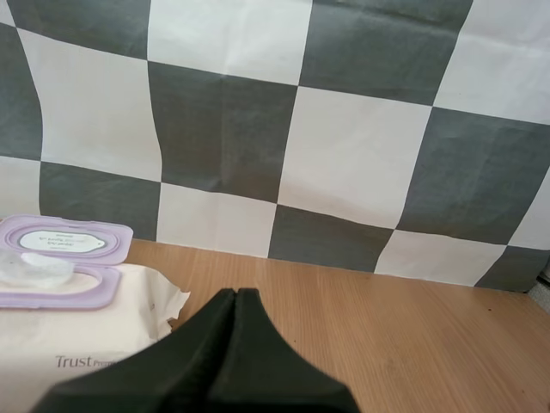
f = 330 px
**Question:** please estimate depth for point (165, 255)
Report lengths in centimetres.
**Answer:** 43.2 centimetres

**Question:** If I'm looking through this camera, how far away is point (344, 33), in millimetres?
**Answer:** 333 millimetres

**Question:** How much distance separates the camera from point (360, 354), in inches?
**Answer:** 13.1 inches

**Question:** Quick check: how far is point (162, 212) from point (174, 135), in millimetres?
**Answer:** 112 millimetres

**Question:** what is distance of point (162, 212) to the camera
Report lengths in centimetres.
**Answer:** 44.6 centimetres

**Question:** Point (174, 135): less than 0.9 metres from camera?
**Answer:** yes

